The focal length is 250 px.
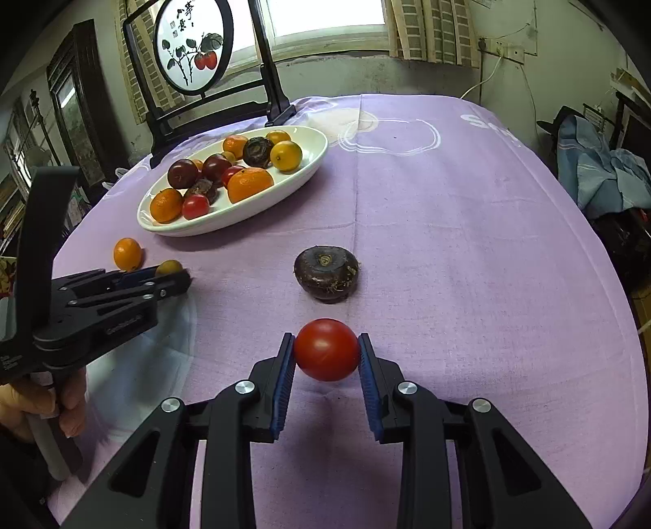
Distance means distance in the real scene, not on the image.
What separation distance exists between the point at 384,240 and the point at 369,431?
0.441 ft

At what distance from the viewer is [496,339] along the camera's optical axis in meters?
0.121

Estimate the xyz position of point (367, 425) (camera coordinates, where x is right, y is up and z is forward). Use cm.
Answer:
(2.0, -7.5, 11.0)

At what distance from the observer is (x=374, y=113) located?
1.206 feet

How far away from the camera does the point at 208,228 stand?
0.201 metres

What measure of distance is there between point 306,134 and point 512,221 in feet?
0.900

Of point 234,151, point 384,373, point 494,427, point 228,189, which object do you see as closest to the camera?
point 494,427

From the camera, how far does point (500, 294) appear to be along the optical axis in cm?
13.8

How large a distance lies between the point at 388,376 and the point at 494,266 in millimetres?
127

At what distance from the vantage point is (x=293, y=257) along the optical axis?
0.195 meters

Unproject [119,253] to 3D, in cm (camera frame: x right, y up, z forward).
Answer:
(-22.7, 2.6, 20.3)

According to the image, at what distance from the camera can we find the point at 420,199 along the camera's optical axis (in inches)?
8.26

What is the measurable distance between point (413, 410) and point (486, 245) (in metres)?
0.154

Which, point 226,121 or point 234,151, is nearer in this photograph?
point 234,151

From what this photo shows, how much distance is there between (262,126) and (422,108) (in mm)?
320

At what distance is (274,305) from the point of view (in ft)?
0.553

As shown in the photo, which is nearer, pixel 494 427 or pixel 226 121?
pixel 494 427

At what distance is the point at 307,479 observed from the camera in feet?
0.312

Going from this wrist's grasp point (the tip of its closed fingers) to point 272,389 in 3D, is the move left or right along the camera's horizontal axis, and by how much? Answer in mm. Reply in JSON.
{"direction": "left", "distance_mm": 20}

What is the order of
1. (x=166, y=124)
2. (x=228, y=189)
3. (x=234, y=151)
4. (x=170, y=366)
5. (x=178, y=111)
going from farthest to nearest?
(x=166, y=124) > (x=178, y=111) > (x=234, y=151) > (x=228, y=189) > (x=170, y=366)

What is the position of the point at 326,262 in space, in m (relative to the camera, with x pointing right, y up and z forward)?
(0.000, 0.010, 0.161)

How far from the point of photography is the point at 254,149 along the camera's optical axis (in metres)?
0.280

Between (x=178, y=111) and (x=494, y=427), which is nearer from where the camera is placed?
(x=494, y=427)

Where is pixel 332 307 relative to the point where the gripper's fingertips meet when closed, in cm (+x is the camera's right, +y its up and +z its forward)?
(0.2, 1.7, 3.2)

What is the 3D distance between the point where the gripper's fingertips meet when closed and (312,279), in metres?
0.044

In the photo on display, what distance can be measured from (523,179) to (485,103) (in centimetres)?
90.4

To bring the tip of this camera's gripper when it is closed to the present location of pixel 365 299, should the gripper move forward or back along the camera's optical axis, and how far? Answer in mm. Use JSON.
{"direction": "forward", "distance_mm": 31}
